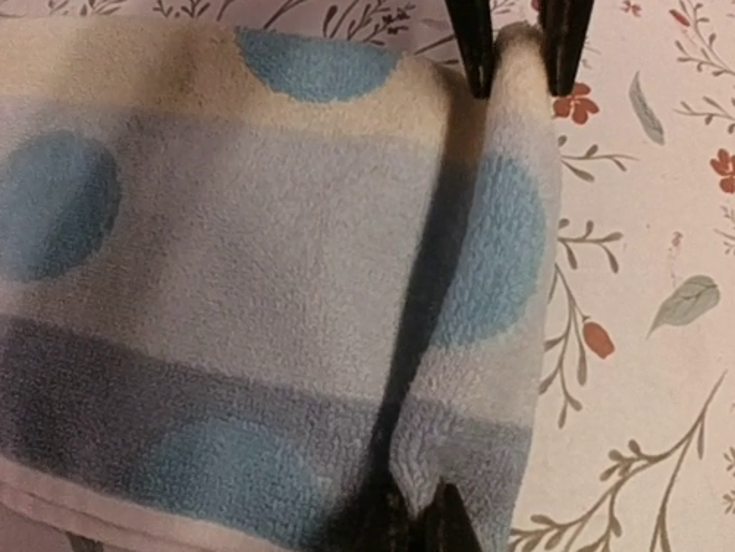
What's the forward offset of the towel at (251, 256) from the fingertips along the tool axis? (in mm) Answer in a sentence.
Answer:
The approach depth from the fingertips to the towel at (251, 256) is about 36 mm.
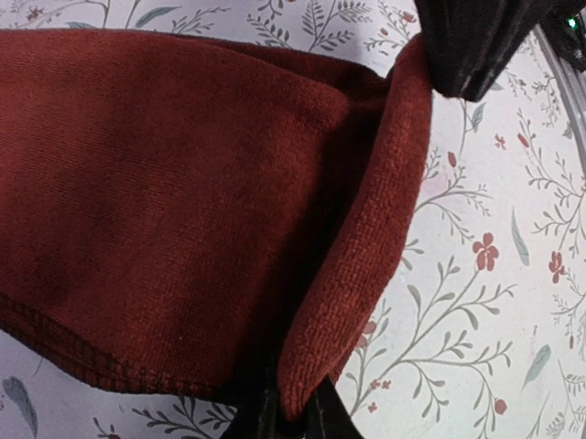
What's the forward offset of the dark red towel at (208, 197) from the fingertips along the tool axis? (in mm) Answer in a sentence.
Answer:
The approach depth from the fingertips to the dark red towel at (208, 197) is about 29 mm.
